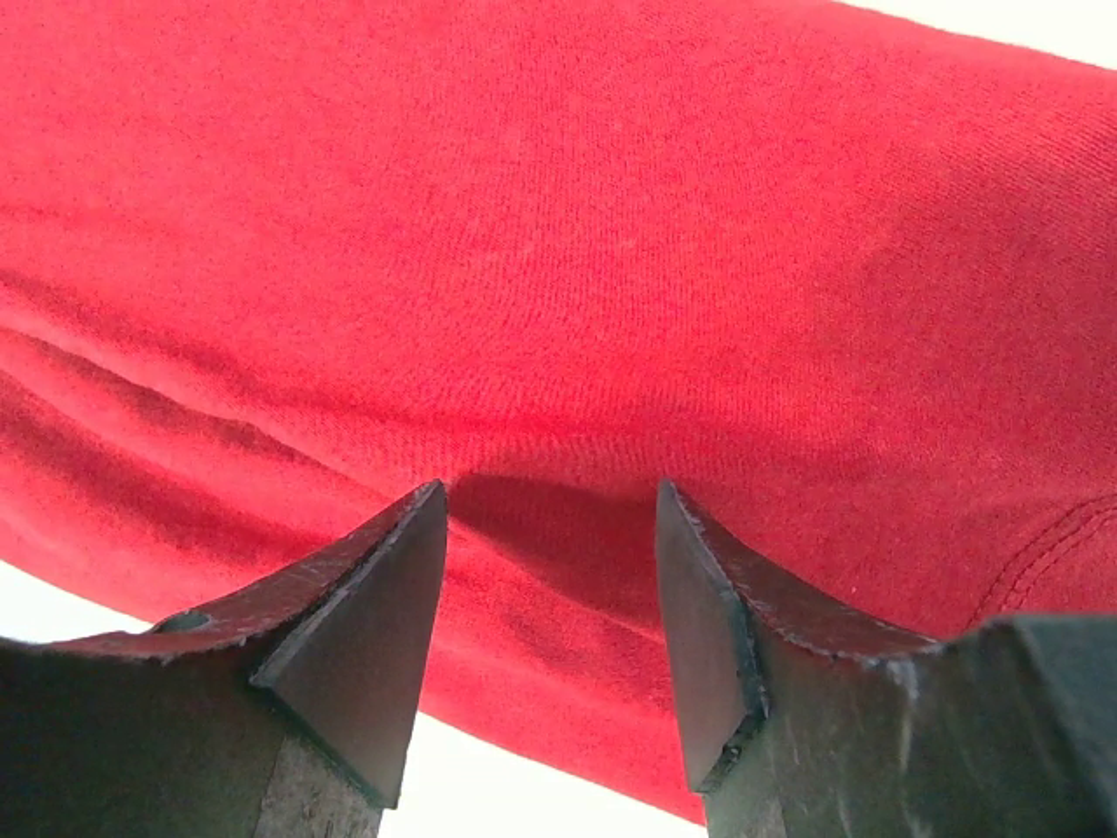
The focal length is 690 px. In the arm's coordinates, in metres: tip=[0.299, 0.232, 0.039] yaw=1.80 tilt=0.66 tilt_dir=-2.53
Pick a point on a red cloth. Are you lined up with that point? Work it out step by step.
Red cloth: pixel (545, 254)
Where the gripper would land, going straight down: (561, 484)
Gap right in the picture ~ -0.005 m
Gap up in the picture ~ 0.052 m
Picture right, in the arm's axes = (cos(yaw), sin(yaw)) = (cos(1.80), sin(1.80)) = (-0.227, 0.974)
Picture up, in the arm's axes = (-sin(yaw), cos(yaw)) = (-0.974, -0.227)
Move = gap right * picture right + gap up * picture up = -0.005 * (-0.227, 0.974) + 0.052 * (-0.974, -0.227) = (-0.050, -0.017) m
Target = tip + move = (0.299, 0.232) + (-0.050, -0.017) = (0.249, 0.215) m
Distance to move = sqrt((-0.050)**2 + (-0.017)**2) = 0.053 m
Lined up (within 0.02 m)? 0.053 >= 0.02, so no
